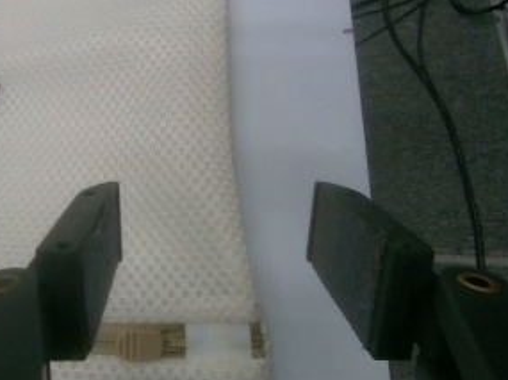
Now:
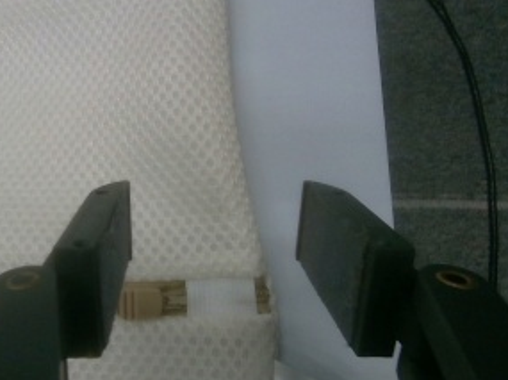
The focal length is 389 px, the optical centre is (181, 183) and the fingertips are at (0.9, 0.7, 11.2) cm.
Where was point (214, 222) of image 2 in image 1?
[214, 268]
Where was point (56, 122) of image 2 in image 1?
[68, 170]
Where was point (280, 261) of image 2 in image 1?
[274, 310]
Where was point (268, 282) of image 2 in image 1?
[262, 328]
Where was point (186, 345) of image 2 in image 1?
out of view
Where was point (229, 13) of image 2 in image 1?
[230, 79]
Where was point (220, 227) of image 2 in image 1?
[218, 274]
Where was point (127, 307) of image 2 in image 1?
[129, 348]
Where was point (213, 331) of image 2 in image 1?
[210, 373]
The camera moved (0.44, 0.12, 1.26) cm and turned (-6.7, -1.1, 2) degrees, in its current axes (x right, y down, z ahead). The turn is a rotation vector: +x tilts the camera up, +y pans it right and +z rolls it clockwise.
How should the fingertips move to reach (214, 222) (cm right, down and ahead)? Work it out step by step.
Same point in image 1: (214, 268)
Lens distortion: small
With the camera's turn undone = (214, 268) rotated by (6.7, 1.1, -2) degrees = (223, 220)
Shift in x = 223 - 214 = 9 px, too small to triangulate
Depth: about 13.9 cm
Right of the camera = (x - centre x) * depth / focal length = (214 - 181) * 13.9 / 389 = 1.2 cm
Down from the camera = (y - centre y) * depth / focal length = (222 - 183) * 13.9 / 389 = 1.4 cm
Offset = (right, down, depth) - fingertips = (1.2, 1.4, 13.9) - (0.9, 0.7, 11.2) = (0.3, 0.7, 2.7) cm
Is that point where the fingertips would close? no
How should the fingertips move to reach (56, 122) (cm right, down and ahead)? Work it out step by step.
Same point in image 1: (68, 170)
Lens distortion: small
With the camera's turn undone = (68, 170) rotated by (6.7, 1.1, -2) degrees = (74, 128)
Shift in x = 74 - 56 = 18 px
Pixels from centre = 74 - 181 = -107 px
Depth = (focal length * move right - pixels from centre * move ahead) / shift = (389 * 0.44 - (-107) * 1.26) / 18 = (171.16 - (-134.82)) / 18 = 305.98 / 18 = 17.0 cm
Right of the camera = (x - centre x) * depth / focal length = (56 - 181) * 17.0 / 389 = -5.5 cm
Down from the camera = (y - centre y) * depth / focal length = (122 - 183) * 17.0 / 389 = -2.7 cm
Offset = (right, down, depth) - fingertips = (-5.5, -2.7, 17.0) - (0.9, 0.7, 11.2) = (-6.4, -3.4, 5.8) cm
Is that point where the fingertips would close? no
